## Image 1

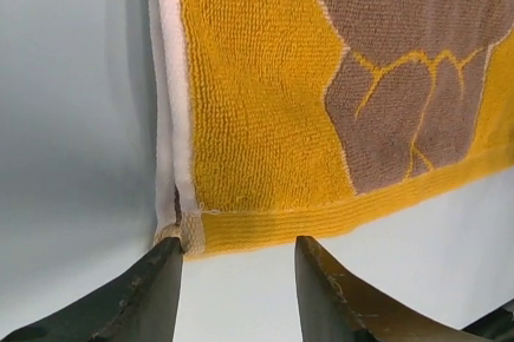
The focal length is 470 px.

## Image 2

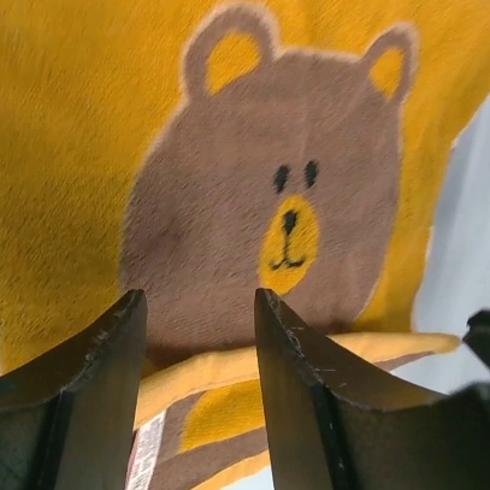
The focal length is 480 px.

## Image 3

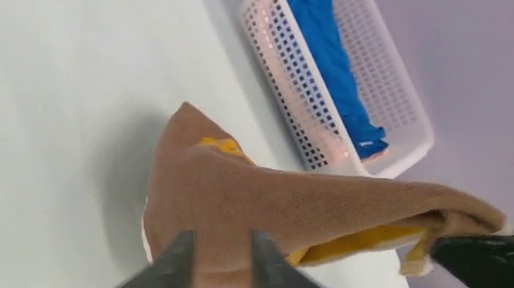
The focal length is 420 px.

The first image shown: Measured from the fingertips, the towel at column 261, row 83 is 5.2 centimeters away.
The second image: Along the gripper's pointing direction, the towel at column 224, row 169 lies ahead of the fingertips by 4.4 centimeters.
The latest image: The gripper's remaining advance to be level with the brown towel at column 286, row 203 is 7.1 centimeters.
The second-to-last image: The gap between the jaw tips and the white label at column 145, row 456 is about 7.4 centimeters.
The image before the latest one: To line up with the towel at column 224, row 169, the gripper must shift right.
